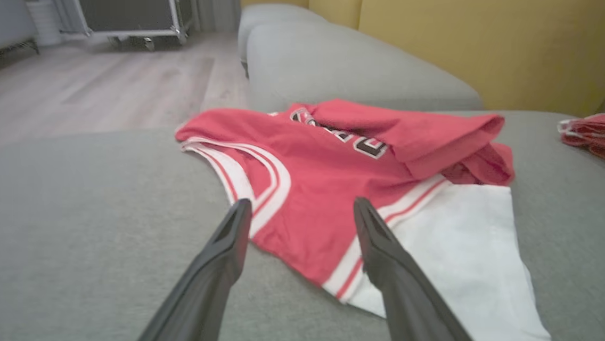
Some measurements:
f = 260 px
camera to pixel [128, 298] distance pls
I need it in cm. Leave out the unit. 15.1
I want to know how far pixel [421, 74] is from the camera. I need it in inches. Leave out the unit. 27.6
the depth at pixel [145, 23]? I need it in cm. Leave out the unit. 208.0
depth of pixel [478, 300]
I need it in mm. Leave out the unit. 157
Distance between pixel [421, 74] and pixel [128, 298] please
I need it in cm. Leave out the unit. 77.0
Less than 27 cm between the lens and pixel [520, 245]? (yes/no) yes
